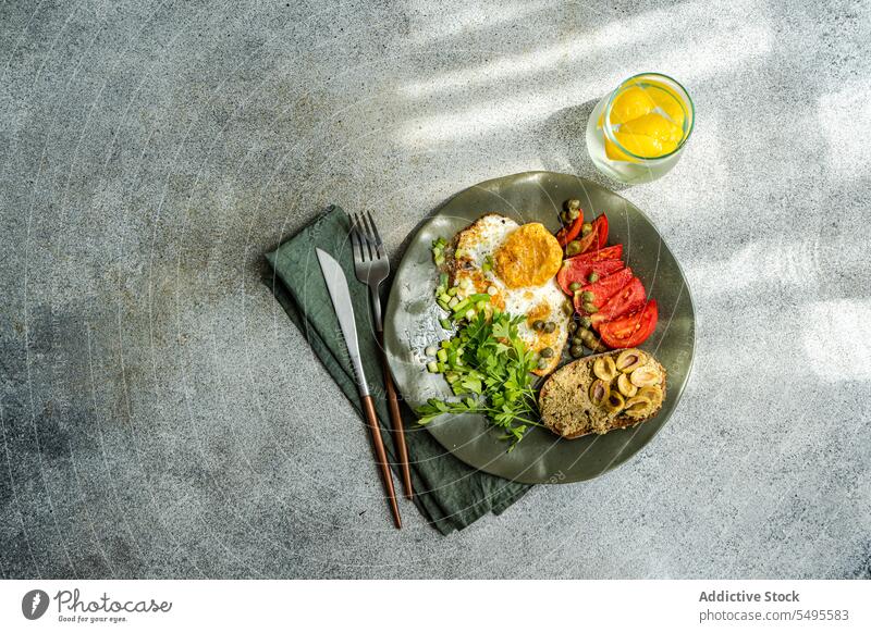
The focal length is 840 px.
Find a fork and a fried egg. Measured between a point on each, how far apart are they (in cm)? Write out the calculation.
Fork: pixel (372, 278), depth ≈ 65.2 cm
Fried egg: pixel (515, 277), depth ≈ 63.2 cm
Gap across the image ≈ 10.9 cm
Depth gap = 65.2 − 63.2 = 2.0 cm
Straight-line distance = √(gap across the image² + depth gap²) = √(10.9² + 2.0²) = 11.1 cm
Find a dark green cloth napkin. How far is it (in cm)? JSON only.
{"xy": [320, 326], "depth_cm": 65.2}
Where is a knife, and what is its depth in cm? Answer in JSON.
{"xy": [356, 363], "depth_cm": 64.8}
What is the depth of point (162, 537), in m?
0.66
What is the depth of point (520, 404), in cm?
63.7
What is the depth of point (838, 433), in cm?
68.1
